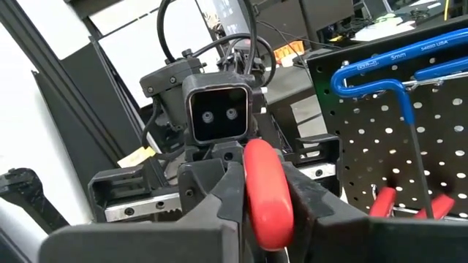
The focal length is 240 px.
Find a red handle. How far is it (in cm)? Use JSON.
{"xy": [272, 216], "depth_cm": 6.9}
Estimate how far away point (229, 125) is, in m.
0.184
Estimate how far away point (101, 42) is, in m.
2.578
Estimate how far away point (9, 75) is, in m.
2.002
